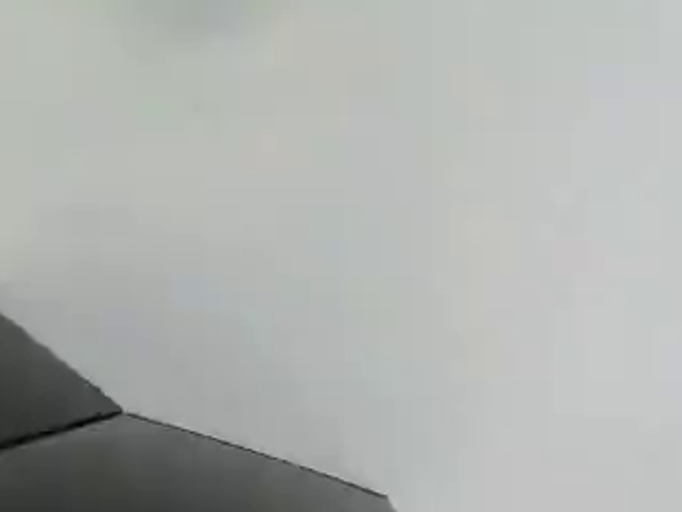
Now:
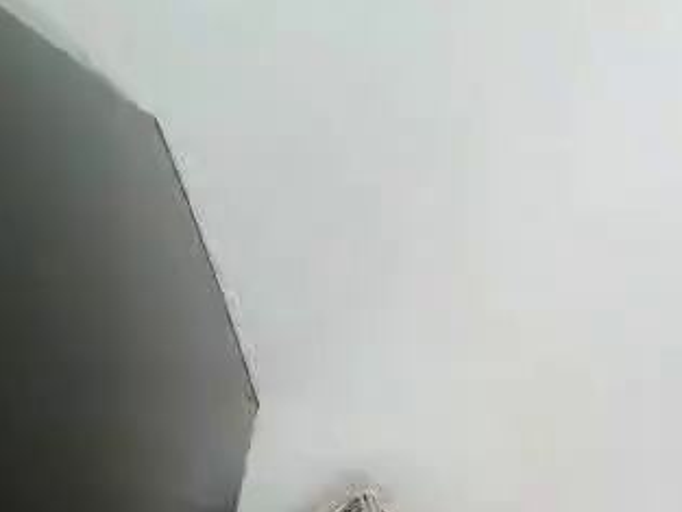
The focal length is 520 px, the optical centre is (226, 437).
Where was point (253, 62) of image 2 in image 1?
[213, 372]
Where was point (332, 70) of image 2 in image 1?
[277, 376]
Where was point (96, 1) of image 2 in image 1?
[86, 333]
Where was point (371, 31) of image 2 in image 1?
[306, 348]
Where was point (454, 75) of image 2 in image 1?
[378, 375]
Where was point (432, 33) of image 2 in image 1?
[355, 347]
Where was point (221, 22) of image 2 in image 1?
[185, 346]
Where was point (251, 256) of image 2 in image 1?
out of view
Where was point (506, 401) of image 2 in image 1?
out of view
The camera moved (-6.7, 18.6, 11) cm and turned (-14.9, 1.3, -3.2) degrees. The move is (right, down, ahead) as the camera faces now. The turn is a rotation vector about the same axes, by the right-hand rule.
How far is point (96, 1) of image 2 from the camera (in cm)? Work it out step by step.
Match in image 1: (86, 333)
Lens distortion: too large to triangulate
Depth ≈ 71.3 cm
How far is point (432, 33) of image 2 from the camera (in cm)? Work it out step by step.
Match in image 1: (355, 347)
Lens distortion: too large to triangulate
Depth ≈ 67.9 cm
